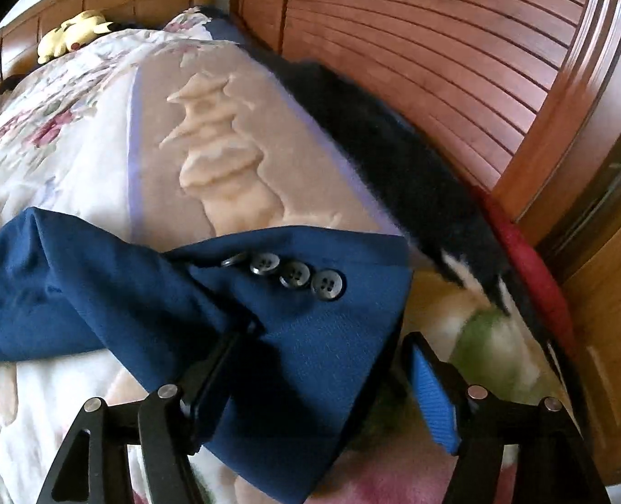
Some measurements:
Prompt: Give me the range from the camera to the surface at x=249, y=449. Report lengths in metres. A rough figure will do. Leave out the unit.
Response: 0.08

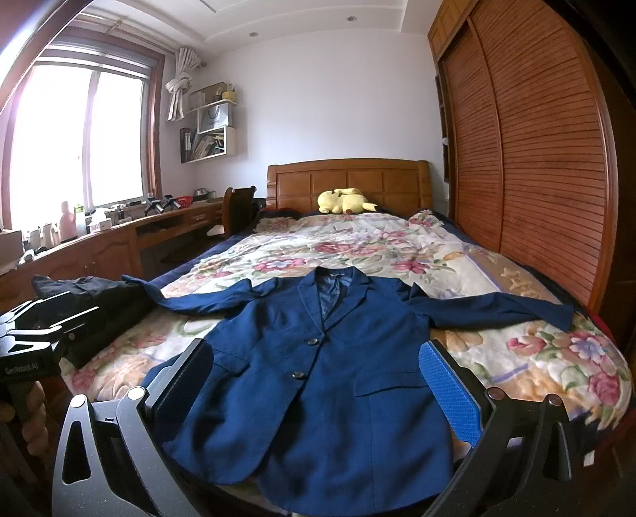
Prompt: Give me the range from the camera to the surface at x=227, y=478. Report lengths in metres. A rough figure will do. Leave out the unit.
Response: 0.18

